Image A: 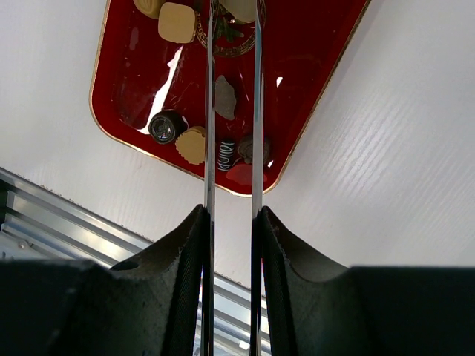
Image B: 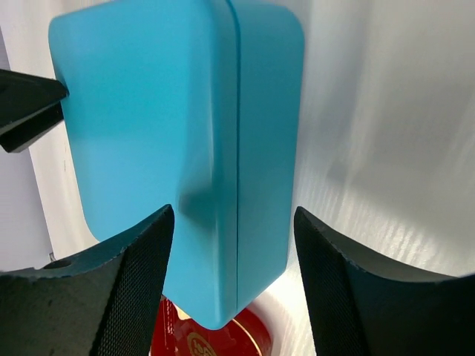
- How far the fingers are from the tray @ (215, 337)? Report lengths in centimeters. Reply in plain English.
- 20.3 cm in a straight line.
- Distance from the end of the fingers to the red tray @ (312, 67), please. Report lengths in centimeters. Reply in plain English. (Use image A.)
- The red tray @ (312, 67) is 12.9 cm away.
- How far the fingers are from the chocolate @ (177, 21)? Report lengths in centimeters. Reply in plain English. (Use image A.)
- Distance is 14.8 cm.
